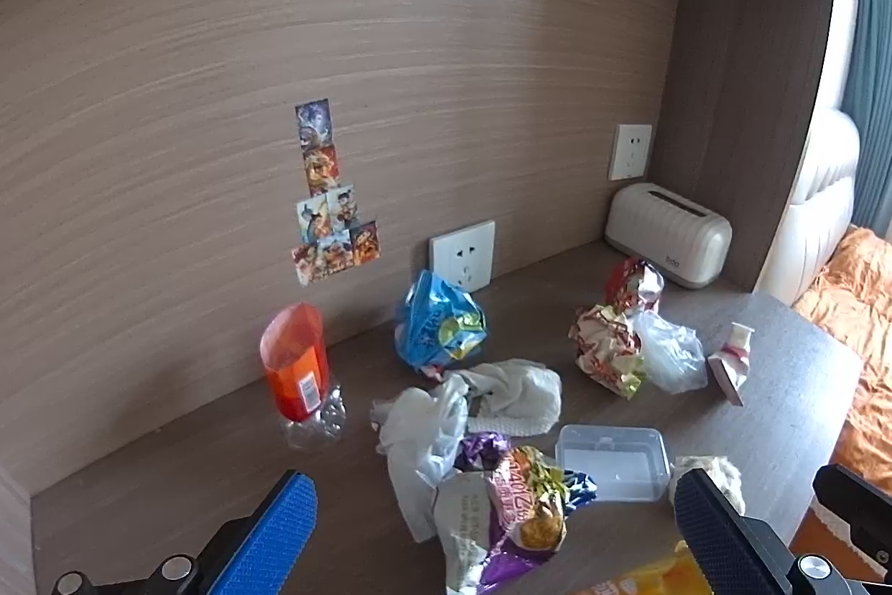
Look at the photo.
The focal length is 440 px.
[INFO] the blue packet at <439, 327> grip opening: 8 cm.
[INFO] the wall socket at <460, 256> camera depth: 47 cm.
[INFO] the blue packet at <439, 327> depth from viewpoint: 39 cm.
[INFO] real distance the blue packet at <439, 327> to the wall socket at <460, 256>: 11 cm.
